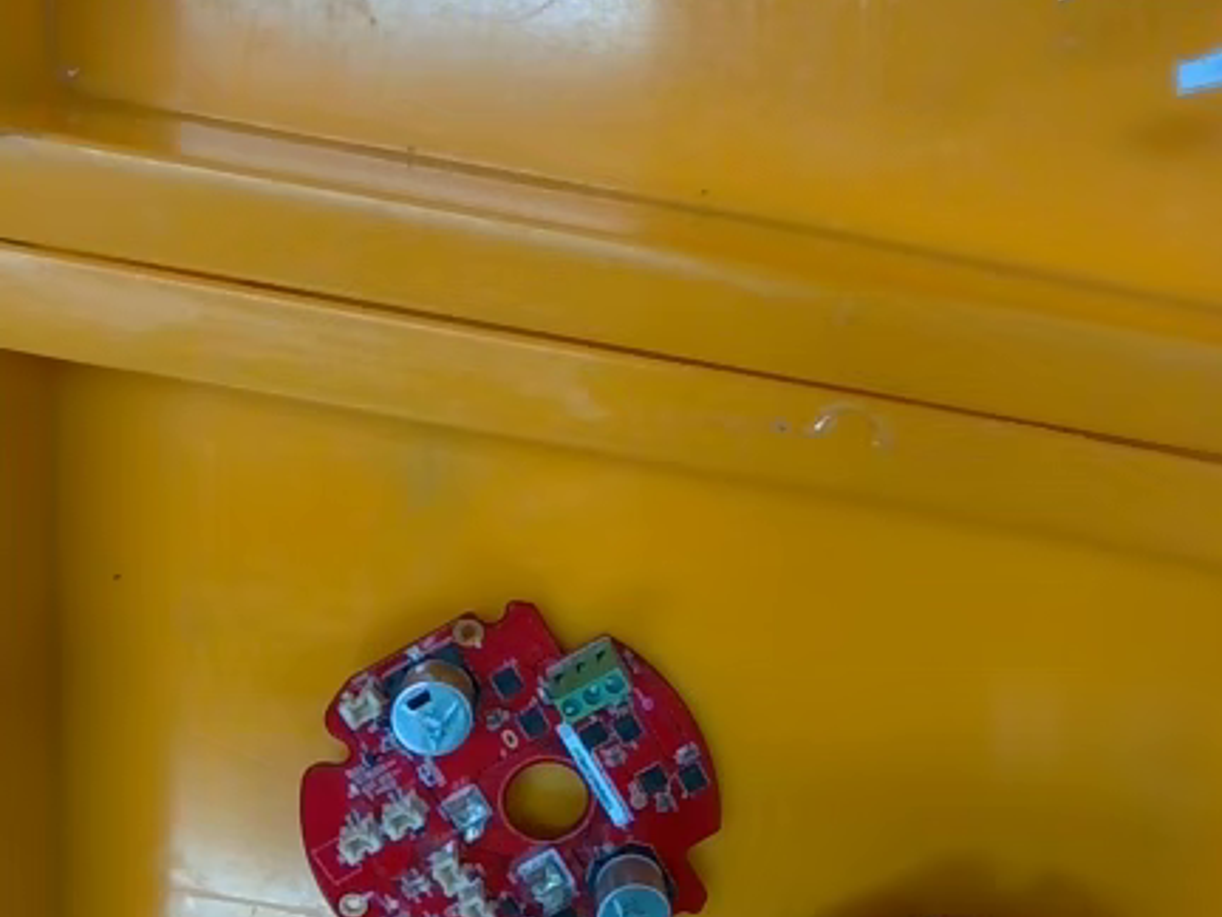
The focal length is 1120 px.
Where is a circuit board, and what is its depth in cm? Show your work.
Location: (425, 858)
Endpoints: (337, 912), (680, 702)
Size in pixels = sqrt((680 - 337)^2 + (912 - 702)^2) = 402 px
Physical size: about 9.1 cm
Distance from the camera = focal length * physical size / size in pixels = 1120 * 9.1 / 402 = 25.4 cm
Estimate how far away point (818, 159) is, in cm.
20.9
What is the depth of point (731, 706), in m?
0.247
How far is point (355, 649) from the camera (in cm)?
24.6
